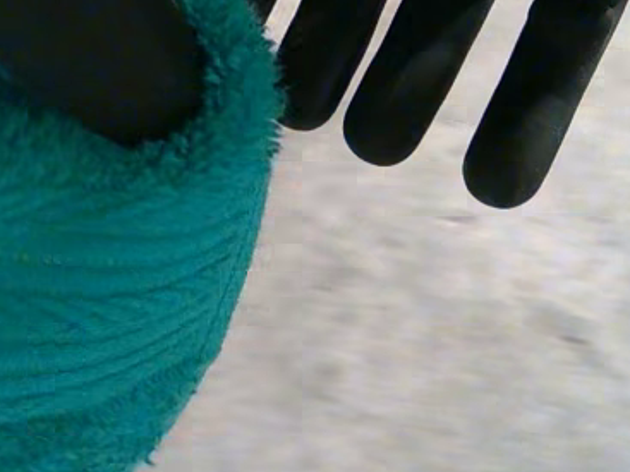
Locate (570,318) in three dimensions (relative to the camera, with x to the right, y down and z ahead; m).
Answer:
(0.201, 0.064, 0.543)

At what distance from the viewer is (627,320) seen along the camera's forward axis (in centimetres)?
53.8

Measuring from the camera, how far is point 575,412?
0.524 metres

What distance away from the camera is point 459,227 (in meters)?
0.571

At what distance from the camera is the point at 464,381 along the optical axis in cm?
53.8

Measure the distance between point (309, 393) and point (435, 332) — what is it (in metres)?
0.111

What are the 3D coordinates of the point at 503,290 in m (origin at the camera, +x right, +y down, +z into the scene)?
(0.152, 0.043, 0.554)

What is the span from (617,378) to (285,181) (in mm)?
309

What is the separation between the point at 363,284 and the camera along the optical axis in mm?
568

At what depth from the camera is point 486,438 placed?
20.71 inches

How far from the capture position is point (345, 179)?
593 millimetres

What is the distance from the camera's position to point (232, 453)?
0.544 meters

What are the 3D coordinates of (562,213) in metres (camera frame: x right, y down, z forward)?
(0.205, -0.019, 0.566)

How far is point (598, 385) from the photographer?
0.528m
